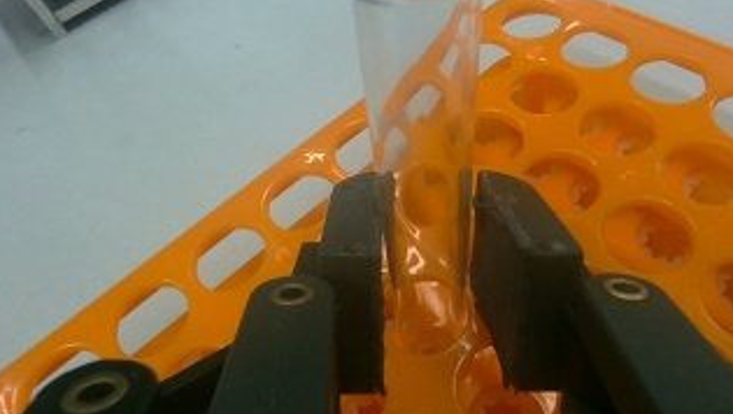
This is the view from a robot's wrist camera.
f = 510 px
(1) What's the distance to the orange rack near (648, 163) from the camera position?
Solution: 11.5 centimeters
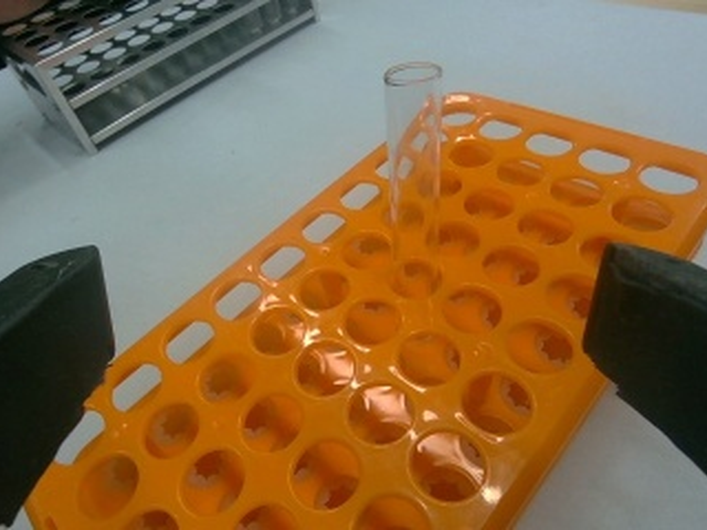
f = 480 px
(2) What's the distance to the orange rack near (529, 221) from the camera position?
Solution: 18.1 centimeters
